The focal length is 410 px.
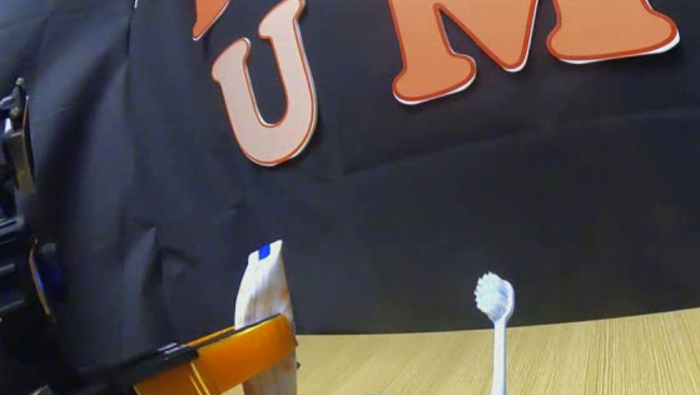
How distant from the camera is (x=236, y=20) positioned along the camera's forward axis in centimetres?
72.3

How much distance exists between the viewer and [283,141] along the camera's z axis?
69.2 cm

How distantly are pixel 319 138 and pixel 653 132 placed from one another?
46.9 centimetres

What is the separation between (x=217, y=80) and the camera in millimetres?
786

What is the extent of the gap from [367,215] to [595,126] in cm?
35.6

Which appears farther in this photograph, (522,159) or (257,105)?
(257,105)

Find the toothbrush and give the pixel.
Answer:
(495, 354)

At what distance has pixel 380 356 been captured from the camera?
0.546m

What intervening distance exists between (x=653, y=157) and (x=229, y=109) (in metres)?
0.728

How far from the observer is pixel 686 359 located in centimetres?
26.1

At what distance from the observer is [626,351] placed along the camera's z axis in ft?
1.069

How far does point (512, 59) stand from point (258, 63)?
46.3 centimetres

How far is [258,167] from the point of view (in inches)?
29.32

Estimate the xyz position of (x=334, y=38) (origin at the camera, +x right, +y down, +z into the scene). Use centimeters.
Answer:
(-4.1, -27.2, 57.0)

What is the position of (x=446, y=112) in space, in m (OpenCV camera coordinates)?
(0.115, -0.124, 0.492)

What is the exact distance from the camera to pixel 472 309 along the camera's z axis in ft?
1.777

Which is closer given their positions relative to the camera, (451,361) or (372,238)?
(451,361)

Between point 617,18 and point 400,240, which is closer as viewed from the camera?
point 617,18
